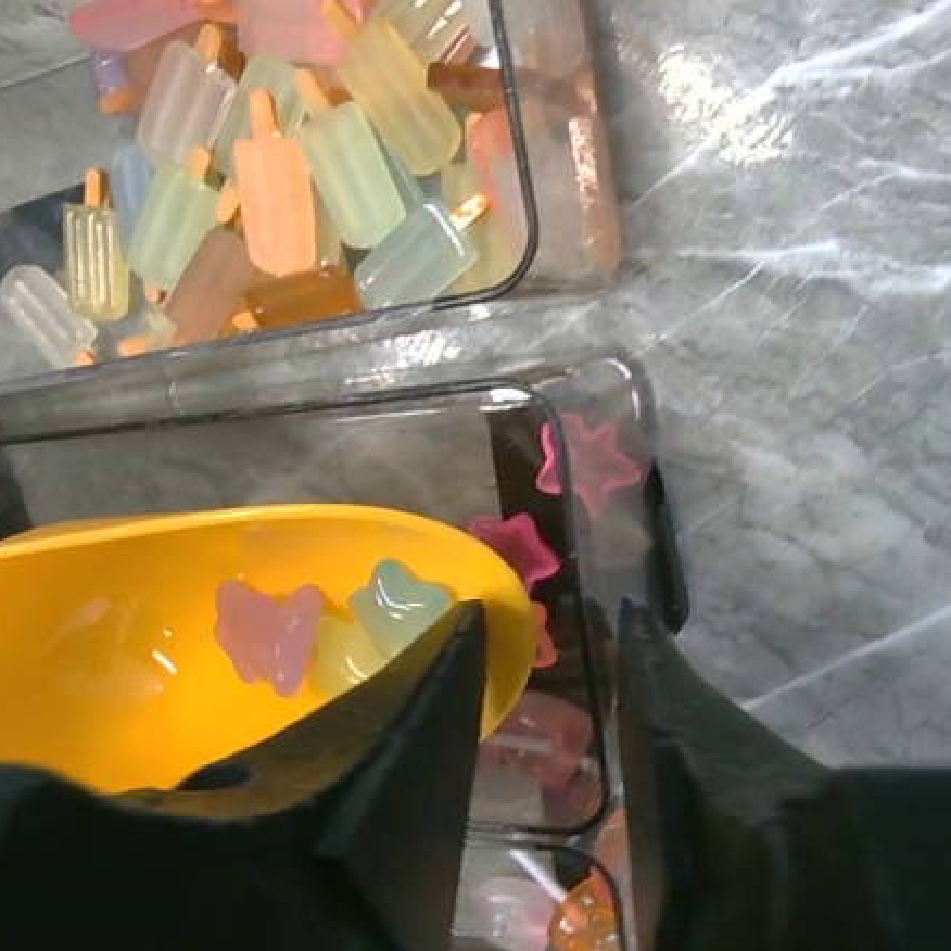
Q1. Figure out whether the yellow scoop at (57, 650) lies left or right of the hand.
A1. left

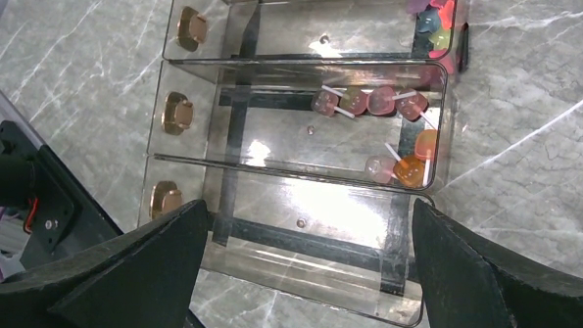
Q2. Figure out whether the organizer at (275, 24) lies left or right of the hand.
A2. left

